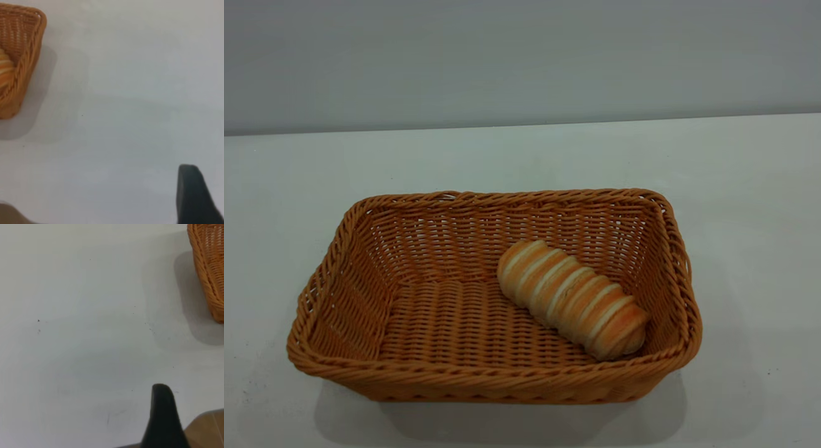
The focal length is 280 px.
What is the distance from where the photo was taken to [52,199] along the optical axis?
1.347ft

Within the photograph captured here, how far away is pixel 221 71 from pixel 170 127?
0.17 meters

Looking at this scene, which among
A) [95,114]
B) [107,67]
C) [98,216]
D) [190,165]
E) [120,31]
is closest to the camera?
[98,216]

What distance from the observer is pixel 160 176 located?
43.4 cm

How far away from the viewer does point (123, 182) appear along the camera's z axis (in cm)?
42.7

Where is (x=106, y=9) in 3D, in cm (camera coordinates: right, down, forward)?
(-1.2, -22.4, 62.3)

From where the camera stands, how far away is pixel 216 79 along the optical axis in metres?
0.54

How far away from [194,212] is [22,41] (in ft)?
1.62

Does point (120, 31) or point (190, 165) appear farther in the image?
point (120, 31)

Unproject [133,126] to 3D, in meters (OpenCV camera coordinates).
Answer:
(0.037, 0.025, 0.477)

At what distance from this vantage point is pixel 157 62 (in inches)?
21.72

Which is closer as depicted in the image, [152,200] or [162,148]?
[152,200]

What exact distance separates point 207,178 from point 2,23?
426 mm

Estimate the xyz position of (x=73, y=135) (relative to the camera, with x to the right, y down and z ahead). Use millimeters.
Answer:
(-63, 38, 463)

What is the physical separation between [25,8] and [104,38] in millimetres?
162

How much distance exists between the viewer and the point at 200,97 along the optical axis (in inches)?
20.26

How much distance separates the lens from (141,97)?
0.51 m

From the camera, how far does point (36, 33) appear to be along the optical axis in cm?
44.7

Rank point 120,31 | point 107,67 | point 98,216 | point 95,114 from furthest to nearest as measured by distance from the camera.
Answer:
1. point 120,31
2. point 107,67
3. point 95,114
4. point 98,216

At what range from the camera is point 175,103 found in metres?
0.51

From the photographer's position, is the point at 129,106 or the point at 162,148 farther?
the point at 129,106

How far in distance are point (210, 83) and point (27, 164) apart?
35.4cm

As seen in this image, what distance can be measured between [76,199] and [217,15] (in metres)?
0.50
